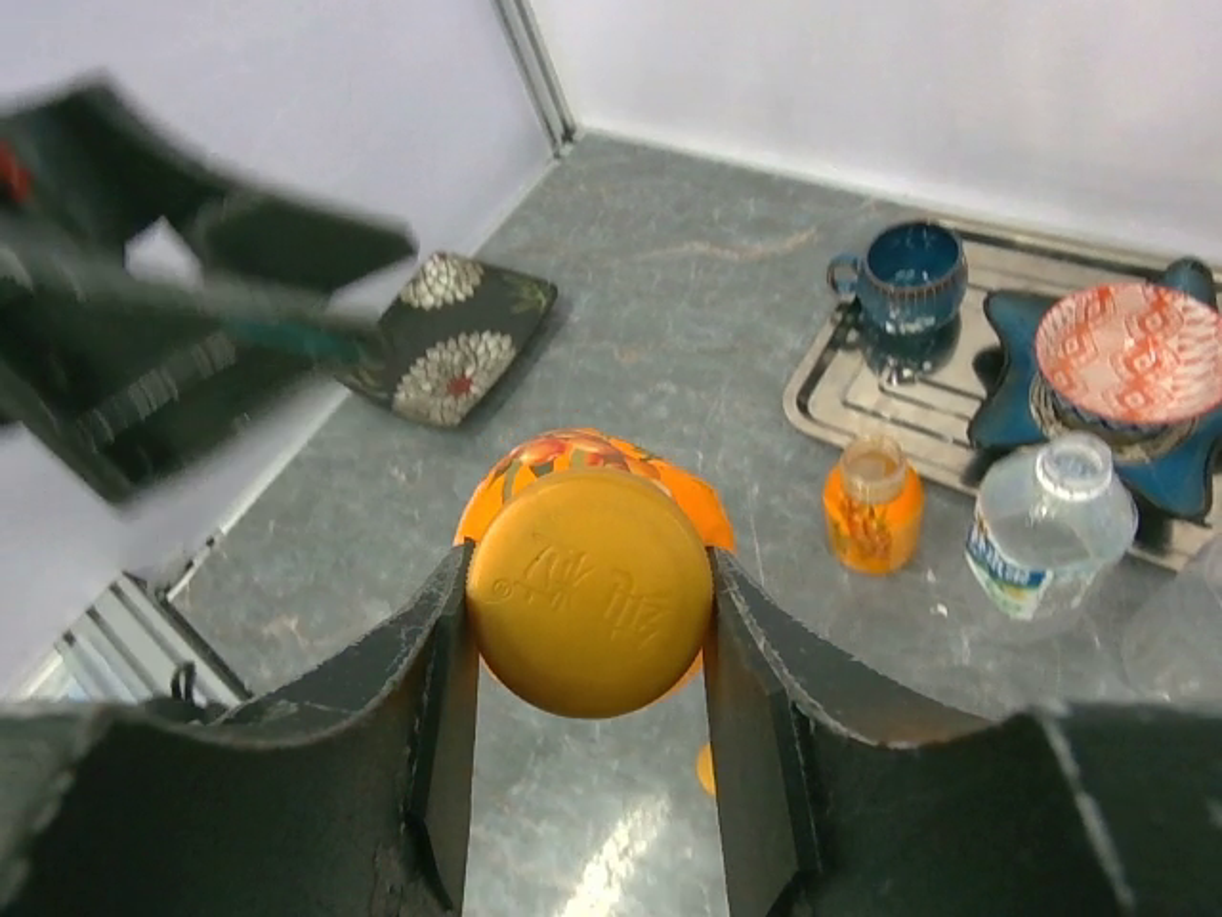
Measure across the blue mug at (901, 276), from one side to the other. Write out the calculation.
Physical span: about 8.9 cm
Edge pixels: (879, 235), (930, 329)
Apparent span = sqrt((930 - 879)^2 + (329 - 235)^2) = 107 px
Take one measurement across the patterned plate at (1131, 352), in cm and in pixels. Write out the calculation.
Physical span: about 9.9 cm
Edge pixels: (1128, 283), (1128, 423)
Apparent span = 423 - 283 = 140 px
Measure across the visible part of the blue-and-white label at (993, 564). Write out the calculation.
Physical span: about 5.1 cm
Edge pixels: (966, 542), (1037, 600)
Apparent span = sqrt((1037 - 966)^2 + (600 - 542)^2) = 92 px
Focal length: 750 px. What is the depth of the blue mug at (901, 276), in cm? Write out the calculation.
Depth = focal length * physical span / apparent span = 750 * 8.9 / 107 = 62.4 cm
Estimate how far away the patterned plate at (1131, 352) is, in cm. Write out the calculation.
Depth = focal length * physical span / apparent span = 750 * 9.9 / 140 = 53.0 cm
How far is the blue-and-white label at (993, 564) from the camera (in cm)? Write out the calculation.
Depth = focal length * physical span / apparent span = 750 * 5.1 / 92 = 41.6 cm
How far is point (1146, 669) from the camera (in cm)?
44.2
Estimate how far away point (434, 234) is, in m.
0.888
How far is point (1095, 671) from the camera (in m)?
0.461
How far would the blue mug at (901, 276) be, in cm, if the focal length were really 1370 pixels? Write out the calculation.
Depth = focal length * physical span / apparent span = 1370 * 8.9 / 107 = 114.0 cm
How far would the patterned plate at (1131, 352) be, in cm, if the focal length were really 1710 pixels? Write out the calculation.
Depth = focal length * physical span / apparent span = 1710 * 9.9 / 140 = 120.9 cm
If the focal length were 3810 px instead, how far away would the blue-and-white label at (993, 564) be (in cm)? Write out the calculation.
Depth = focal length * physical span / apparent span = 3810 * 5.1 / 92 = 211.2 cm
